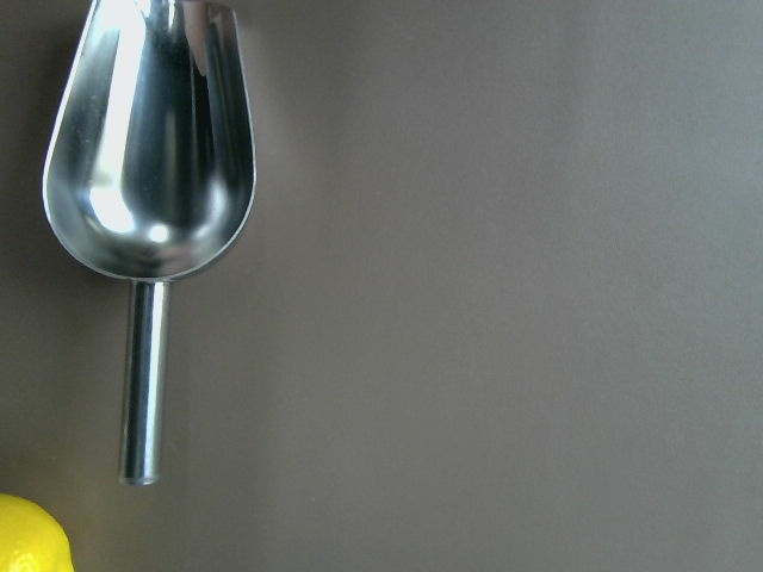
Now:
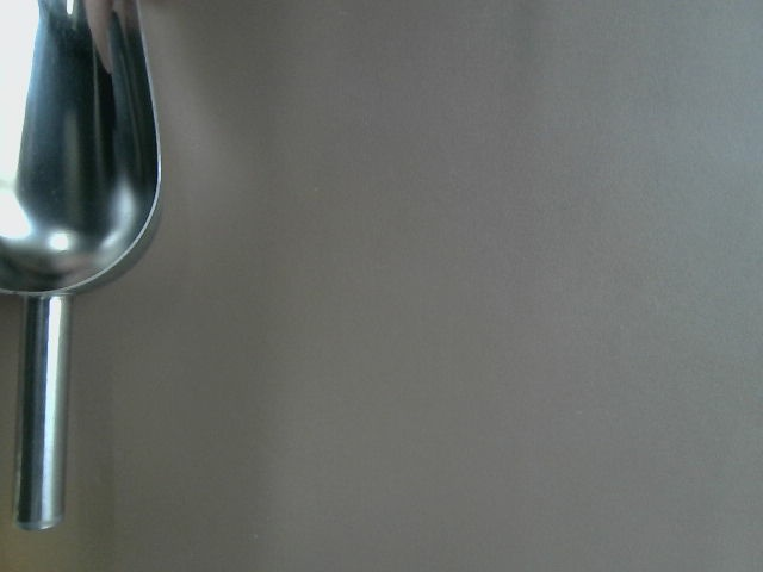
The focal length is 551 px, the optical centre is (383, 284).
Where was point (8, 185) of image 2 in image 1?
[114, 182]
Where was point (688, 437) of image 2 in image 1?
[696, 421]
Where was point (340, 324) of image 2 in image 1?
[395, 313]
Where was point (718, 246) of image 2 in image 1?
[728, 254]
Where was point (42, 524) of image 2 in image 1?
[144, 481]
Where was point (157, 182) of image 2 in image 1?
[253, 186]
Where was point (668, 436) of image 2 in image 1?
[678, 420]
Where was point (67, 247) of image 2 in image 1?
[165, 238]
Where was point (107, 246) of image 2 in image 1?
[202, 238]
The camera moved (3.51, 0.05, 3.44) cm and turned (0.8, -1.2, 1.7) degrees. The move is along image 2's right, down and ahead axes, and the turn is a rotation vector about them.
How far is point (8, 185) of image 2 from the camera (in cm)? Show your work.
In image 1: (114, 182)
Lens distortion: small
Without the rotation = (114, 182) rotated by (-0.8, 1.2, -1.7) degrees = (126, 199)
Shift in x = 126 − 8 = 118 px
Pixels from centre = 126 − 383 = -257 px
Depth = (focal length × move right − pixels from centre × move ahead) ÷ shift = (551 × 3.51 − (-257) × 3.44) ÷ 118 = (1934.01 − (-884.08)) ÷ 118 = 2818.09 ÷ 118 = 23.9 cm
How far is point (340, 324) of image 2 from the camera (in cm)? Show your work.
In image 1: (395, 313)
Lens distortion: small
Without the rotation = (395, 313) rotated by (-0.8, 1.2, -1.7) degrees = (408, 320)
Shift in x = 408 − 340 = 68 px
Pixels from centre = 408 − 383 = 25 px
Depth = (focal length × move right − pixels from centre × move ahead) ÷ shift = (551 × 3.51 − 25 × 3.44) ÷ 68 = (1934.01 − 86) ÷ 68 = 1848.01 ÷ 68 = 27.2 cm
